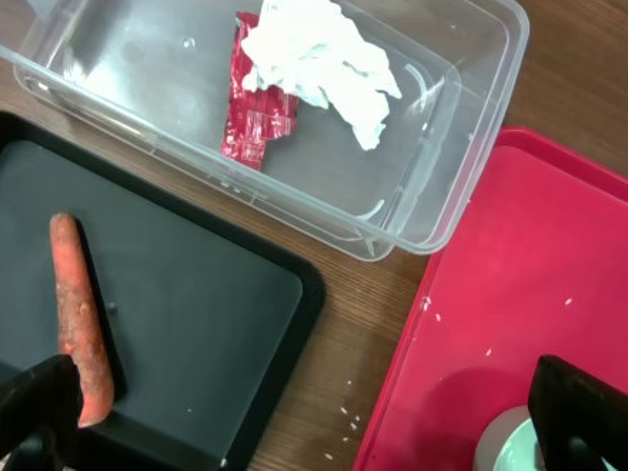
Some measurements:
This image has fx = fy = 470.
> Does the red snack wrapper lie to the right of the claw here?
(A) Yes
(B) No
B
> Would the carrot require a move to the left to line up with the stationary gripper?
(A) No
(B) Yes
A
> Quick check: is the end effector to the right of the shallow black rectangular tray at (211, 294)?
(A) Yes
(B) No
A
